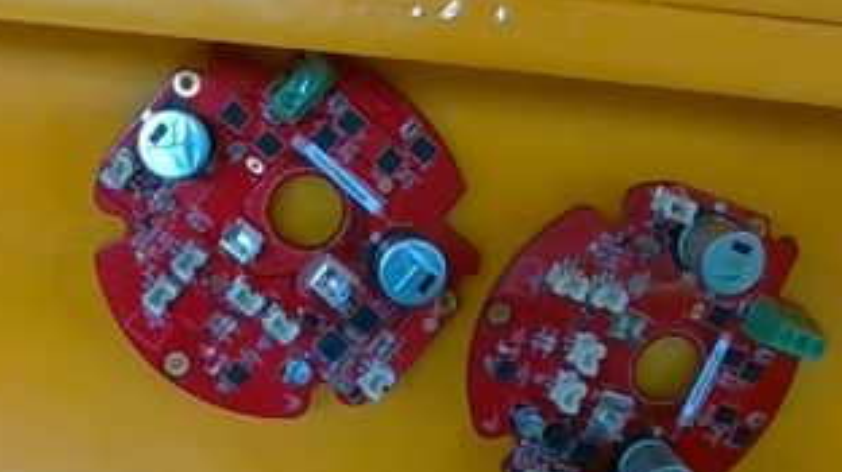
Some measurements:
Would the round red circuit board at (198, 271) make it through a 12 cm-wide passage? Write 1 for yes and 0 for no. 1
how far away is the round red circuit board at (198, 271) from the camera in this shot 10 in
